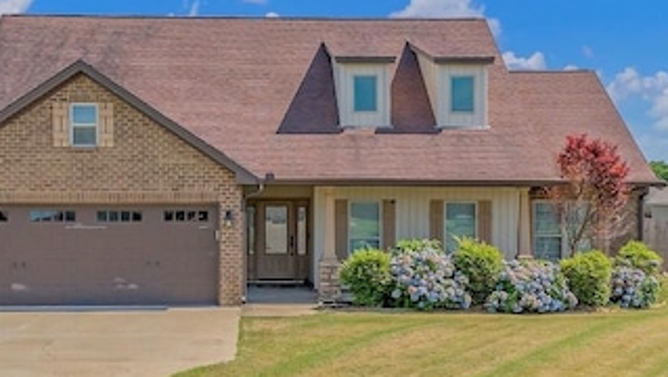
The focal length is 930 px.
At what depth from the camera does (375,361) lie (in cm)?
1294

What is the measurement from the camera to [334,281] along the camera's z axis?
61.3ft

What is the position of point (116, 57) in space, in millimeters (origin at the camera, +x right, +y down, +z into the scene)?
(-5439, -3272, 22989)

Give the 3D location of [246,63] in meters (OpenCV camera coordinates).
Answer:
(-2.23, -3.16, 23.32)

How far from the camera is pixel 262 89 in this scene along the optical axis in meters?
22.6

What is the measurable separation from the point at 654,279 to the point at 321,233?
277 inches

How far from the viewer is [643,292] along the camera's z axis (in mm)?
18479

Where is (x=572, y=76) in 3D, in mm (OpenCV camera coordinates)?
(6570, -3084, 25246)

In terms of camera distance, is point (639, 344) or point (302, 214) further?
point (302, 214)

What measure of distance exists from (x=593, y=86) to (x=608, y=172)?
18.7 feet

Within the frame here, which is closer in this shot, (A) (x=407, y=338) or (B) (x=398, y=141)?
(A) (x=407, y=338)

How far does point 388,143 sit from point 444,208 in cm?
198

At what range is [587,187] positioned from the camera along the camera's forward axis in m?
20.0

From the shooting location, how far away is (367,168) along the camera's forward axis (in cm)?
2019

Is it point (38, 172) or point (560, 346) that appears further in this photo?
point (38, 172)

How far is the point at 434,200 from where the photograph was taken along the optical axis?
2055 cm

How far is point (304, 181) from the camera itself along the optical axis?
19845mm

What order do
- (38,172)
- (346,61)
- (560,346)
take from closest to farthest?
(560,346) < (38,172) < (346,61)

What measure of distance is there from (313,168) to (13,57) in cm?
852

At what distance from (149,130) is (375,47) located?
24.4 feet

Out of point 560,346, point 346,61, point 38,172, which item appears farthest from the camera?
point 346,61

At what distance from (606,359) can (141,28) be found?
51.1 feet

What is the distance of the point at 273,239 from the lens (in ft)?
72.0
